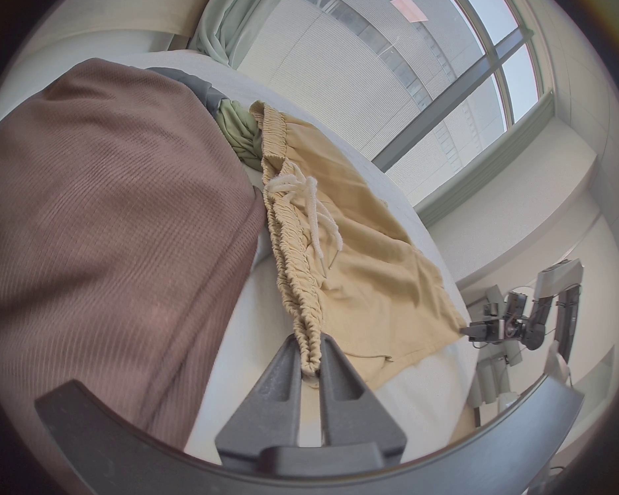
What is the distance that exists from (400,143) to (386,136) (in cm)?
12.9

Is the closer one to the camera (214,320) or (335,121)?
(214,320)

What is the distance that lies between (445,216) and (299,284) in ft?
7.767

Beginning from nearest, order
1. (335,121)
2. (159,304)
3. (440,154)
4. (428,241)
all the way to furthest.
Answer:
(159,304) < (428,241) < (335,121) < (440,154)

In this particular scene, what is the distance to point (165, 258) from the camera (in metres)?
0.070

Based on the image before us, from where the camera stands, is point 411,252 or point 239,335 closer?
point 239,335

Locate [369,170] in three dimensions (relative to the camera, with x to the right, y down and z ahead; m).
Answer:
(0.324, -0.410, 0.842)

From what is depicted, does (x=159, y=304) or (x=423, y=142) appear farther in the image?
(x=423, y=142)

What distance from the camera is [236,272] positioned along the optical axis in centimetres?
10.3

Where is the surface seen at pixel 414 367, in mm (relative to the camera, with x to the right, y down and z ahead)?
(150, 170, 189)

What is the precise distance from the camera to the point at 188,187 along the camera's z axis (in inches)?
3.48

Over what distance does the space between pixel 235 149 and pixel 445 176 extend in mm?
2146

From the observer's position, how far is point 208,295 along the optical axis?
0.083m

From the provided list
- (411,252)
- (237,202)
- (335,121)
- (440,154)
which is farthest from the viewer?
(440,154)

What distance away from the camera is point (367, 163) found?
0.974m

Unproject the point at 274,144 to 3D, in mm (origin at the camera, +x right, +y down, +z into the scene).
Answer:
(-37, -110, 162)

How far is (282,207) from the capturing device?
13.1 centimetres

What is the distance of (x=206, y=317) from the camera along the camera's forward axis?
0.263 ft

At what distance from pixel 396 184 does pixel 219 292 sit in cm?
184.3

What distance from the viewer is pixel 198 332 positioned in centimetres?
7.5

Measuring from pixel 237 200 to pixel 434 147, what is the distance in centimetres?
190.3

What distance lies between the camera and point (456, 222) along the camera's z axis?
1.620m

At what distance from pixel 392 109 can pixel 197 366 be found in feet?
5.342
